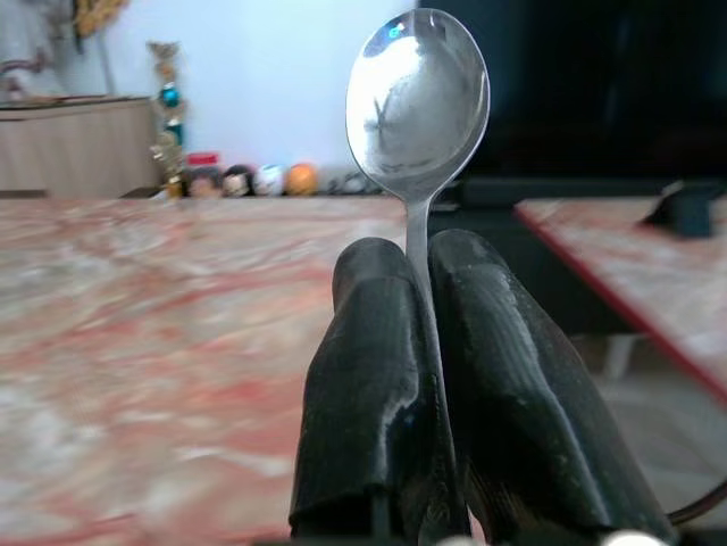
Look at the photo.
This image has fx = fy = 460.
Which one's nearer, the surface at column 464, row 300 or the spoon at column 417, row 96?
The surface at column 464, row 300 sits closer.

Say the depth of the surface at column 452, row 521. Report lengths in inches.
Approximately 2.7 inches.

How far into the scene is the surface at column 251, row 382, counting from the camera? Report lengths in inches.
Its depth is about 14.0 inches.

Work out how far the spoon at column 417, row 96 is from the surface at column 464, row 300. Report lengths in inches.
Looks like 2.7 inches.

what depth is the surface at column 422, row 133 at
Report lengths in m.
Estimated at 0.117 metres.

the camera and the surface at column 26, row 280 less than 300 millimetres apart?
no

